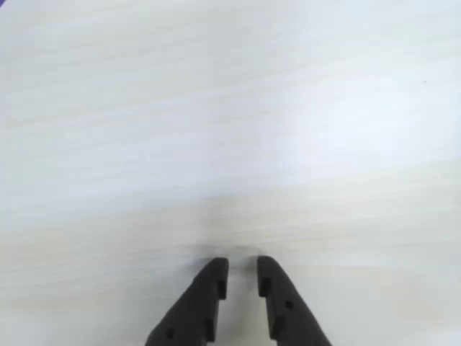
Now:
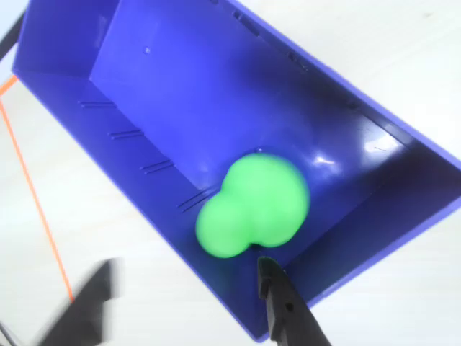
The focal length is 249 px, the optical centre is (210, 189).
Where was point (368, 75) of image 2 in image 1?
out of view
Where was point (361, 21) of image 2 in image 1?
out of view
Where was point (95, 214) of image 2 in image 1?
out of view
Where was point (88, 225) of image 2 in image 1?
out of view
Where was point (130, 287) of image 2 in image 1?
out of view
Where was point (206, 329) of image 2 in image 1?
out of view
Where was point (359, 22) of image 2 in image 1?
out of view
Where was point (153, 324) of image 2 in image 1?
out of view
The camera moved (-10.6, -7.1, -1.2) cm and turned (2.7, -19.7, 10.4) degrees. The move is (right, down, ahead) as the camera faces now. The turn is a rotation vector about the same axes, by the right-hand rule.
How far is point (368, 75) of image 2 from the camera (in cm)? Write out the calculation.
Match in image 1: out of view, so can't triangulate
Depth by eye ~ 15.1 cm
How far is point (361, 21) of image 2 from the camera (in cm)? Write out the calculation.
Match in image 1: out of view, so can't triangulate
Depth by eye ~ 15.1 cm
